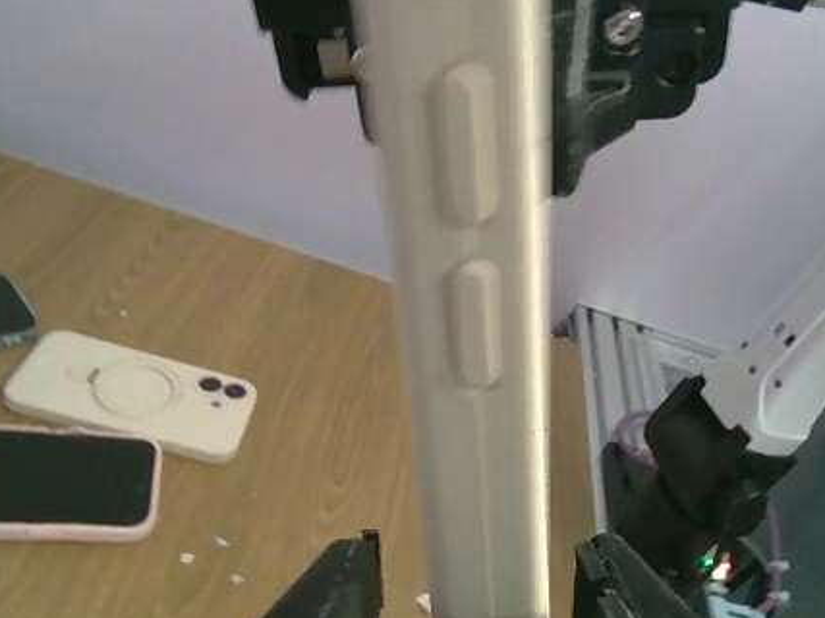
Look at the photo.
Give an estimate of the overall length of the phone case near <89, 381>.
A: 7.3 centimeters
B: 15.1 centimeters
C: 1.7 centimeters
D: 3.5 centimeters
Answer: B
